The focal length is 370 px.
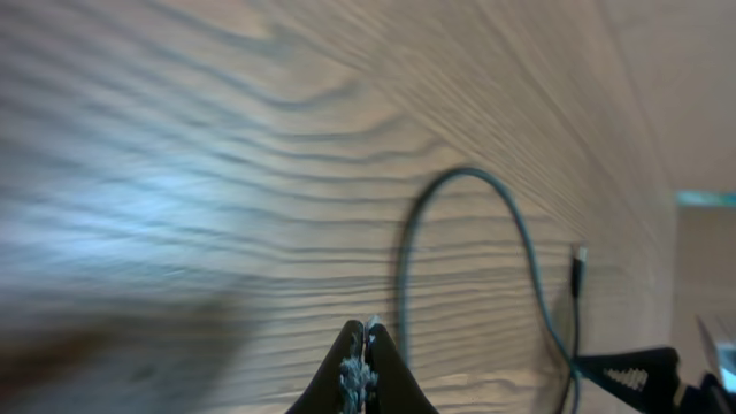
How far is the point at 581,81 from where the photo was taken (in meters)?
0.35

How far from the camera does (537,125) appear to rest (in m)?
0.28

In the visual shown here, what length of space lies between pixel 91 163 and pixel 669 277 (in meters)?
1.04

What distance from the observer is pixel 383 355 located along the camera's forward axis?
7.2 centimetres

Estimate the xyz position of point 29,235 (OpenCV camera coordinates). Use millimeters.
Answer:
(-75, 6, 82)

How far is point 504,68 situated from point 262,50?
0.17 m

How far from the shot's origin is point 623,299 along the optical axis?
497 millimetres

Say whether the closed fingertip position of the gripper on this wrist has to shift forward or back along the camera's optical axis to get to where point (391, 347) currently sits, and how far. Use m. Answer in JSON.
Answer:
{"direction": "back", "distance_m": 0.019}

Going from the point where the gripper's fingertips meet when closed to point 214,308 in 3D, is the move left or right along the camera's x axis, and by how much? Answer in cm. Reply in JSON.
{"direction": "left", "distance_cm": 4.5}

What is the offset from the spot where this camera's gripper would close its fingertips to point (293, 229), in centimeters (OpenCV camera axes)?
(-2.5, -2.6, 3.5)

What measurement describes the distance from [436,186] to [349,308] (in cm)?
7.7

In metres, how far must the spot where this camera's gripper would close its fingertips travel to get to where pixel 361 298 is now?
0.06

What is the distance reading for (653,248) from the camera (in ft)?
2.13

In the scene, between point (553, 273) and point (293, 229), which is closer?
point (293, 229)

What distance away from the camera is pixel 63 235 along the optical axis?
86 millimetres

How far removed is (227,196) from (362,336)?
6.0 cm

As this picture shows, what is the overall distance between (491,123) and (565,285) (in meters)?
0.19

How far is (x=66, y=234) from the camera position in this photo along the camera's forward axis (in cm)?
8.6

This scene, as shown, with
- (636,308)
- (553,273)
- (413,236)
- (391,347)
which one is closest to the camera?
(391,347)

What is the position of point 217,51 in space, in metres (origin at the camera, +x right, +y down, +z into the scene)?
(-0.045, -0.046, 0.110)

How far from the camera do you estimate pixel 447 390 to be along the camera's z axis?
202 millimetres

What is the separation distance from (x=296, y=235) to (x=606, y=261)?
1.403 ft

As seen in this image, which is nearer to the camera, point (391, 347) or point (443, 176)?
point (391, 347)

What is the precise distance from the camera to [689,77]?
49.0 cm

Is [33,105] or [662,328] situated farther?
[662,328]

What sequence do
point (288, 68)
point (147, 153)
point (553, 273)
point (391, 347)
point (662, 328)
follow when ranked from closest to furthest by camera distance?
point (391, 347) < point (147, 153) < point (288, 68) < point (553, 273) < point (662, 328)

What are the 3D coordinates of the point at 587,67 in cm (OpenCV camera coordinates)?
(21.2, -13.7, 36.0)
